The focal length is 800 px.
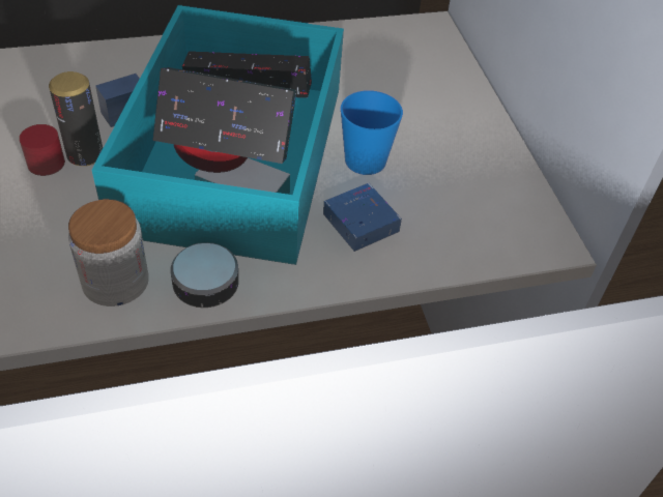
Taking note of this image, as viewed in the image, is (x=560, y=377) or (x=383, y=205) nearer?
(x=560, y=377)

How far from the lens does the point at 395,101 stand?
1.148m

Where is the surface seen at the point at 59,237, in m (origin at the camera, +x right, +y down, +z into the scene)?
(-0.364, -0.015, 1.068)

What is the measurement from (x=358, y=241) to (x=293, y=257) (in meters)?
0.091

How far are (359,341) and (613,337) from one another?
114.8 centimetres

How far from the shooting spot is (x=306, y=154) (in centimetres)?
102.7

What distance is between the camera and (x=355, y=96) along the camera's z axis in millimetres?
1156

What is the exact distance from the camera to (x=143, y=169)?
3.805 ft

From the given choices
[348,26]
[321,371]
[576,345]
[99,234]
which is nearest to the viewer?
[321,371]

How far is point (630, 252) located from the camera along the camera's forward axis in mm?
2090

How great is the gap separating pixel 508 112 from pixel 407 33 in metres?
0.254

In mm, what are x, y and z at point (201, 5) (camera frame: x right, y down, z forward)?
(-251, -470, 1544)

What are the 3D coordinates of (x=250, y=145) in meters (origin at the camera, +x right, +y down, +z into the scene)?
(-0.106, -0.134, 1.039)

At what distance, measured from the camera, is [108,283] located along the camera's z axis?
37.68 inches

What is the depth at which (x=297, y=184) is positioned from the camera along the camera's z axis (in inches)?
38.96

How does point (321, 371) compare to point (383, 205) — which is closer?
point (321, 371)

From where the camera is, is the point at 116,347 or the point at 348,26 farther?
the point at 348,26

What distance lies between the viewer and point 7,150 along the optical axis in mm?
1174

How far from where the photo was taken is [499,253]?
43.13 inches

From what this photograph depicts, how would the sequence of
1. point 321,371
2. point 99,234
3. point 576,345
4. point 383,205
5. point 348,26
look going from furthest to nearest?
point 348,26 → point 383,205 → point 99,234 → point 576,345 → point 321,371

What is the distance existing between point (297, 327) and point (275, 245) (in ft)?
2.793

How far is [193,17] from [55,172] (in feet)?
1.055

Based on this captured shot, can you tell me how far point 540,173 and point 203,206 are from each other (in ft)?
1.712
